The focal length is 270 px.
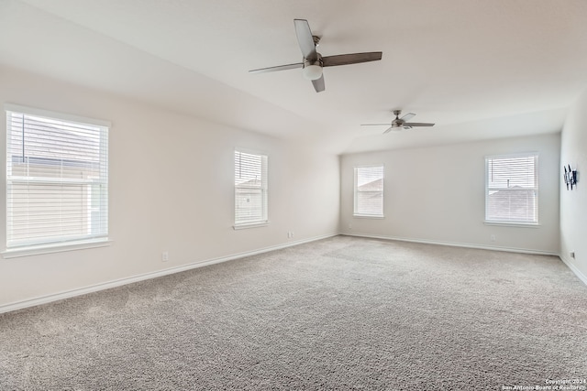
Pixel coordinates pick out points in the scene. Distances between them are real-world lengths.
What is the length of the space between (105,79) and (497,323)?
4.91 metres

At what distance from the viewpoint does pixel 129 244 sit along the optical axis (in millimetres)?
3664

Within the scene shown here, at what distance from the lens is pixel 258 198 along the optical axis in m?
5.61

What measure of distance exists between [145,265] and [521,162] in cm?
733

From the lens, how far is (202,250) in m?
4.53

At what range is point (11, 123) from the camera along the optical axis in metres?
2.82

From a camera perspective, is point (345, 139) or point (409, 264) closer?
point (409, 264)

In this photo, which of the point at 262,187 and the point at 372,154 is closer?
the point at 262,187

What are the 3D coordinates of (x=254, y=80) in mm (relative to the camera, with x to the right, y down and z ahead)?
(-517, -1532, 3592)

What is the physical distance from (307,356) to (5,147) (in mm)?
3571

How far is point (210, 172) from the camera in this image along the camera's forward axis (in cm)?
464

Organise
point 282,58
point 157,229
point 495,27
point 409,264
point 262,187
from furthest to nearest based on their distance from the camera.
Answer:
point 262,187 > point 409,264 > point 157,229 > point 282,58 > point 495,27

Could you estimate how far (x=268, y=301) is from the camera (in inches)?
121

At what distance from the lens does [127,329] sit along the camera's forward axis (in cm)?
242

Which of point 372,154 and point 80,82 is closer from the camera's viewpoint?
point 80,82

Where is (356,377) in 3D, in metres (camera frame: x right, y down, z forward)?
(0.41, 1.20, 1.79)

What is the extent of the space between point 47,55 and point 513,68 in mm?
5066

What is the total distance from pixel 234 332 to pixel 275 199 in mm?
3770

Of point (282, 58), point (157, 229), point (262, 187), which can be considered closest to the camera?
point (282, 58)

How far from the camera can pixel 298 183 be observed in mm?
6609

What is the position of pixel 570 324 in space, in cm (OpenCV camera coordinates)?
(257, 120, 251)

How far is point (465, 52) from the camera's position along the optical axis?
2840 mm

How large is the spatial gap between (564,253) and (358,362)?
5267 millimetres
